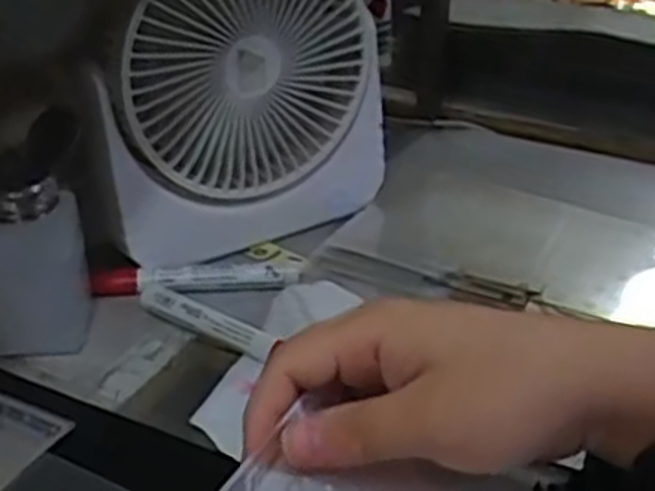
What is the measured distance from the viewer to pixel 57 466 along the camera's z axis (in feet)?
1.468

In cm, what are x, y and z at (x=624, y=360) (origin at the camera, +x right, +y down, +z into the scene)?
(10.6, 4.1, 33.9)

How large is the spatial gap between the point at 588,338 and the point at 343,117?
30.9 centimetres

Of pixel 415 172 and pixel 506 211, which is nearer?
pixel 506 211

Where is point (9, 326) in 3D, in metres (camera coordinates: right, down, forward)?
(-0.176, 0.045, 0.516)

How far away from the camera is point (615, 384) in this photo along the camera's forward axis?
1.104 feet

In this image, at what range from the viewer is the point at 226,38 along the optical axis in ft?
1.796

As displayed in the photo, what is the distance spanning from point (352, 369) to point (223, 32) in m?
0.271

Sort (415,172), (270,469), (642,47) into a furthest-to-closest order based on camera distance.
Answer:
1. (642,47)
2. (415,172)
3. (270,469)

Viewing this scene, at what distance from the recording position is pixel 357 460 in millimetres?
340

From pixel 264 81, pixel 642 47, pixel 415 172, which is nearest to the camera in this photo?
pixel 264 81

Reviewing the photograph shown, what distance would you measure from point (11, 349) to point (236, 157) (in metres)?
0.184

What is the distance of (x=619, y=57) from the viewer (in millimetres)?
792

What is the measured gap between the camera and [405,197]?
0.678 meters

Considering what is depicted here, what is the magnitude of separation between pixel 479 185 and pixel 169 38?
10.67 inches

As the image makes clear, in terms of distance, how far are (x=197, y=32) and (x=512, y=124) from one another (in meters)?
0.361

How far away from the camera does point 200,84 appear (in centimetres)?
54.4

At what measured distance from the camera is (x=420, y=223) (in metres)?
0.643

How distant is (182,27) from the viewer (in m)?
0.526

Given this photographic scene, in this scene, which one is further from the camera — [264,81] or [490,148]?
[490,148]

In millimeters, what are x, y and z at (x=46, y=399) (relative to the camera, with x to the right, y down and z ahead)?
(-147, 80, 487)

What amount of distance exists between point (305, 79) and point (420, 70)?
0.935 ft

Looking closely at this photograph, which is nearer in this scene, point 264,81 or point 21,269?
point 21,269
